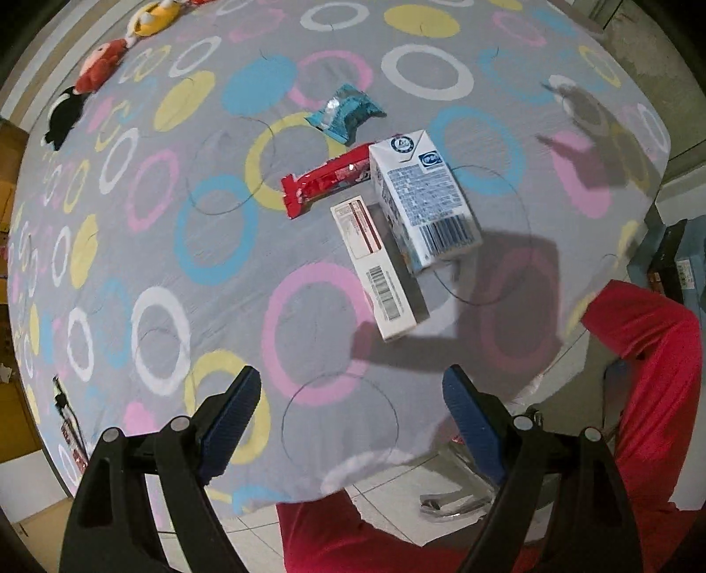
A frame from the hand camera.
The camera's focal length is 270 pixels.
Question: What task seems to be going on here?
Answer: Picking up or sorting small packaged items

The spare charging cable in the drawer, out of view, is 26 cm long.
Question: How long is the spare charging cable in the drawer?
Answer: The spare charging cable is 26 cm long.

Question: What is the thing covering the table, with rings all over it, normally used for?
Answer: It's normally used to protect or decorate a surface.

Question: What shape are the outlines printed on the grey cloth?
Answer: Round rings, some slightly oval

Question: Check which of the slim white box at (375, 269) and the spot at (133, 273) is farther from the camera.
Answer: It would be the spot at (133, 273).

